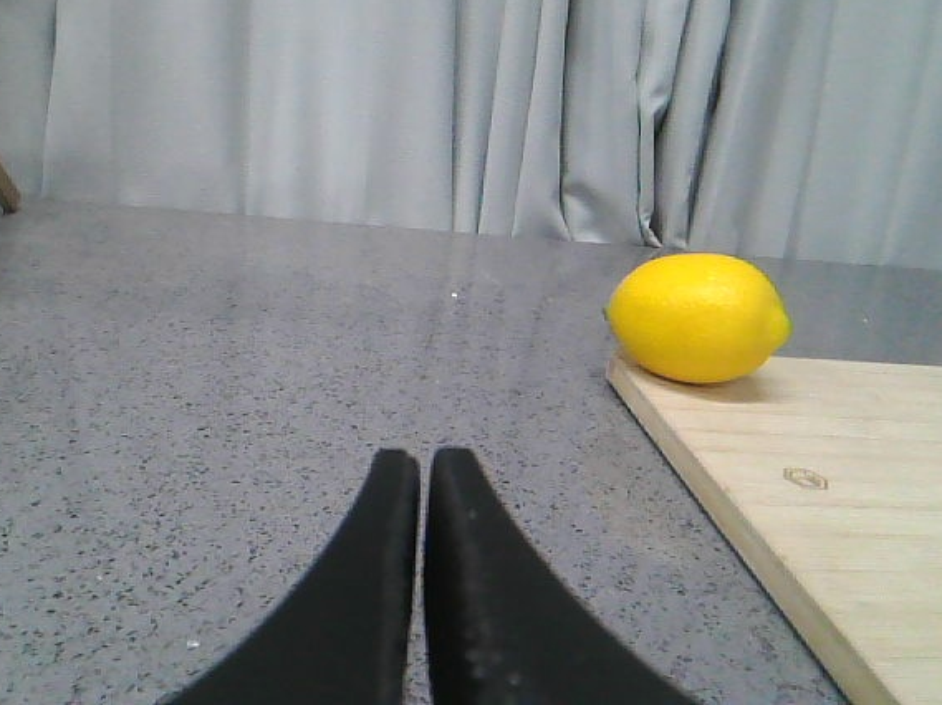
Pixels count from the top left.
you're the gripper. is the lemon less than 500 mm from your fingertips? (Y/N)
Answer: Y.
